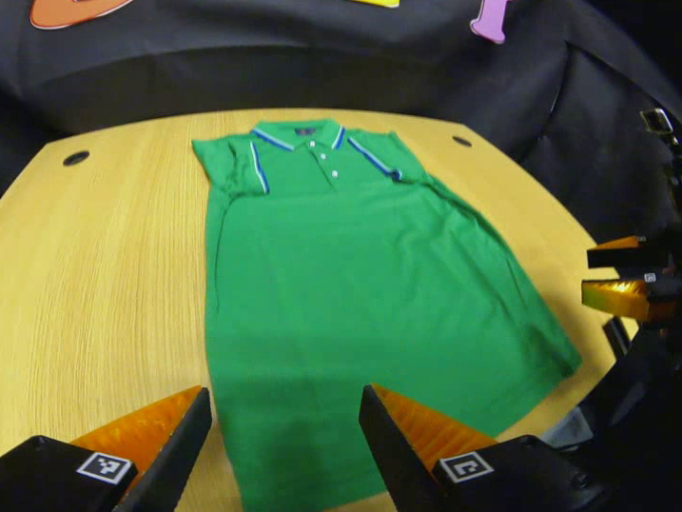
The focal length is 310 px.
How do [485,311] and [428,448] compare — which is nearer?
[428,448]

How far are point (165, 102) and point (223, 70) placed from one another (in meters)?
0.139

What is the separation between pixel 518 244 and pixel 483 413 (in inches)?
11.15

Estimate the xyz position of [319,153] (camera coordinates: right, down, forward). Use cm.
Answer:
(-2.9, -18.0, 44.6)

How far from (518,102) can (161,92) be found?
0.976 metres

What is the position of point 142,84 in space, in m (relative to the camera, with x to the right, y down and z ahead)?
(-0.365, -0.399, 0.411)

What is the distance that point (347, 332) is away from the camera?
240 mm

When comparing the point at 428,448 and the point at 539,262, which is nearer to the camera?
the point at 428,448

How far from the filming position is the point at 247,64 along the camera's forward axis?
47.1 centimetres

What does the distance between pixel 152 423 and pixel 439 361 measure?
0.722 feet

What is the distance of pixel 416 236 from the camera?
34.2 cm

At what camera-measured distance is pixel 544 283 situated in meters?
0.344

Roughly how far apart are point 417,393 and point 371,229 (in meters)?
0.199

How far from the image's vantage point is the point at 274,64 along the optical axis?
1.611 ft

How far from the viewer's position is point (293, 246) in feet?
0.975

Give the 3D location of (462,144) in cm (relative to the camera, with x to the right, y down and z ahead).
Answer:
(29.8, -30.0, 64.1)

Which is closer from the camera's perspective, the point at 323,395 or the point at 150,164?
the point at 323,395

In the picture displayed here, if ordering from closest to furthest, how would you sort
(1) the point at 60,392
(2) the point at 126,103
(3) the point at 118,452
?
1. (3) the point at 118,452
2. (1) the point at 60,392
3. (2) the point at 126,103

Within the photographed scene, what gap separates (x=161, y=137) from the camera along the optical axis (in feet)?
1.434

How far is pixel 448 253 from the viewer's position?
0.331m

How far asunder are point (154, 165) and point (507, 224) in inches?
21.24

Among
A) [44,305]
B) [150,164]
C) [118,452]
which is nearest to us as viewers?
[118,452]

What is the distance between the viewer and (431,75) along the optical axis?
0.613m
